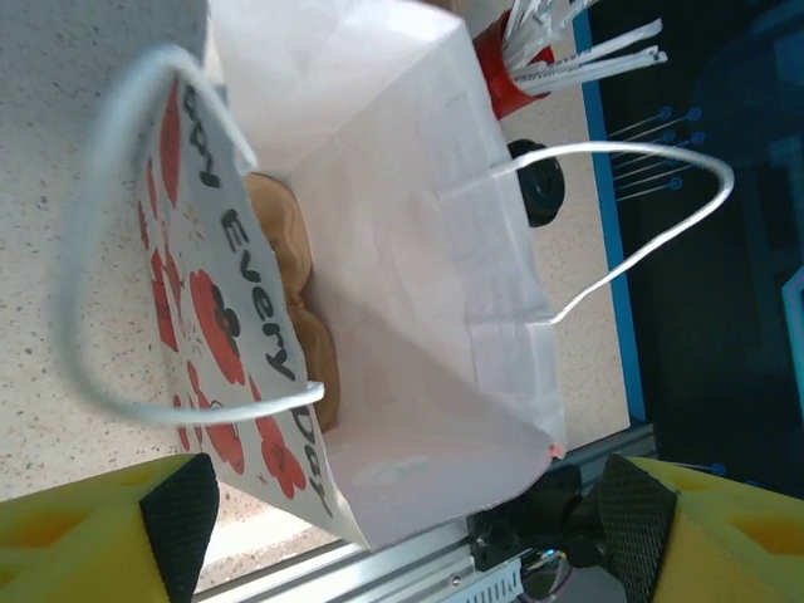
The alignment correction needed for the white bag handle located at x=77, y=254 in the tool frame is 237 mm to the left and 55 mm down.
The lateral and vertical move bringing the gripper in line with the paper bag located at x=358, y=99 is 30 mm to the left and 49 mm up.
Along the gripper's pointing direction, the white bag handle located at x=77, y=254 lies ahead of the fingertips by 251 mm.
